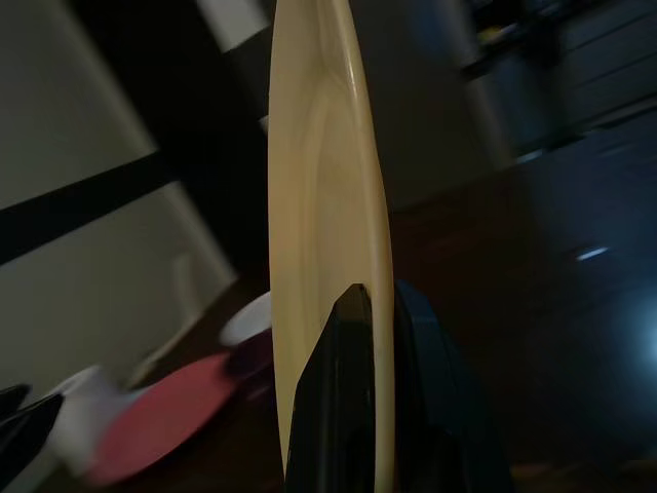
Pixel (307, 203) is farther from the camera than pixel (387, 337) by 12.0 cm.
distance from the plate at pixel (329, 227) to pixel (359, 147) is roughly 9.5 cm
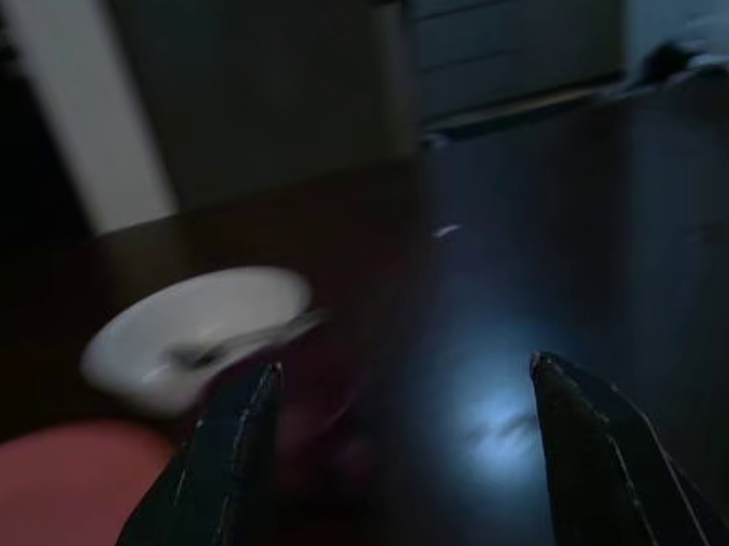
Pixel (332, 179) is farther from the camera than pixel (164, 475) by 80.6 cm.
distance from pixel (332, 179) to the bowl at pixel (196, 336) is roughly 41.6 cm
